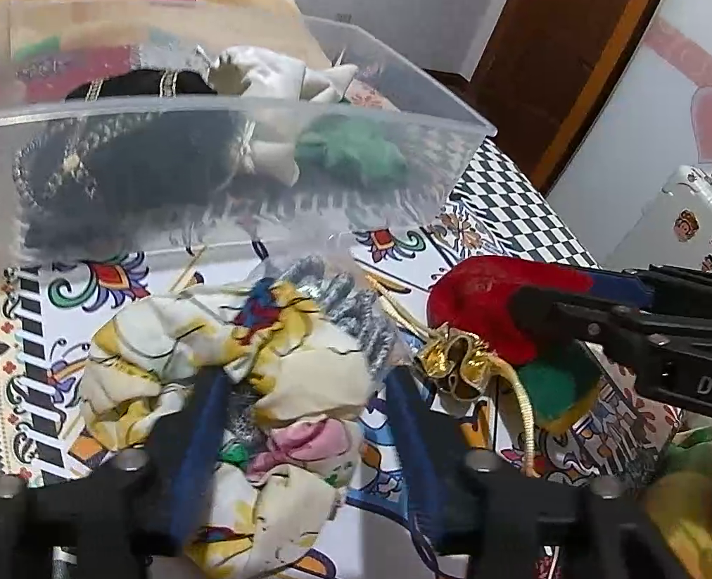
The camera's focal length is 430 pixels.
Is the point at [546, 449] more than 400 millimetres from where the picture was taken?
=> no
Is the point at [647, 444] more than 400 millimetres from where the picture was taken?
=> no
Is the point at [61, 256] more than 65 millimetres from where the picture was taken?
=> yes
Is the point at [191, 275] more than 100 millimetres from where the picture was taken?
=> yes
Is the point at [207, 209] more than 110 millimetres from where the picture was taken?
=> yes
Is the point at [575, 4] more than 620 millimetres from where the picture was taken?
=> yes
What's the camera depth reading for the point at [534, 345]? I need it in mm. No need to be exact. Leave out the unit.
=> 168
